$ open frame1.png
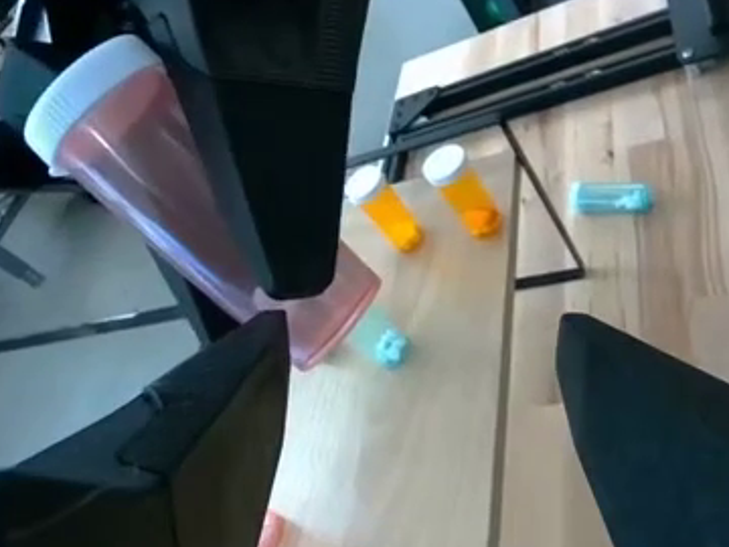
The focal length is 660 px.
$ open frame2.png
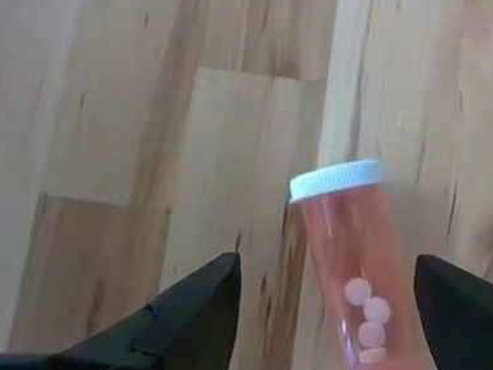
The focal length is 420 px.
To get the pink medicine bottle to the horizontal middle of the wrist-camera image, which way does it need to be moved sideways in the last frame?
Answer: left
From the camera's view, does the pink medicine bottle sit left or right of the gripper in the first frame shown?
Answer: left
